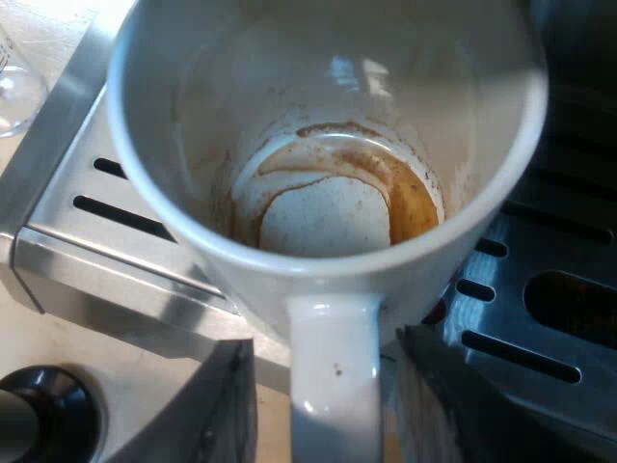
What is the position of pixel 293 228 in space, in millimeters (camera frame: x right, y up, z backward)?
(-7, 4, -177)

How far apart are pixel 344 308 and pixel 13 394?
15.4 cm

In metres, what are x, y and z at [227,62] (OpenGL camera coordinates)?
(-0.023, 0.045, -0.148)

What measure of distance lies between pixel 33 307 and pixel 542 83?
0.203m

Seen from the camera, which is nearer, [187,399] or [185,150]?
[187,399]

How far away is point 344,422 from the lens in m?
0.102

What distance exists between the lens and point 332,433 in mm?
101

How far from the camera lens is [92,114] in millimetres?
223

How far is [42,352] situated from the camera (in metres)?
0.249

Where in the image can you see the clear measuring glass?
(17, 92)

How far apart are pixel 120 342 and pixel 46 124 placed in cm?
9.2

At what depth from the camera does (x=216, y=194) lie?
0.170 meters

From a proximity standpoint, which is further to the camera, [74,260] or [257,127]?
[74,260]

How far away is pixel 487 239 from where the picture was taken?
19.9 centimetres

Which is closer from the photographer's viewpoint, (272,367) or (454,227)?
(454,227)

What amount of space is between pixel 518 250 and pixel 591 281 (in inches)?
0.97

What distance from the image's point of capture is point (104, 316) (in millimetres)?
213

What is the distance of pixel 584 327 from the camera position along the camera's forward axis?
190 mm
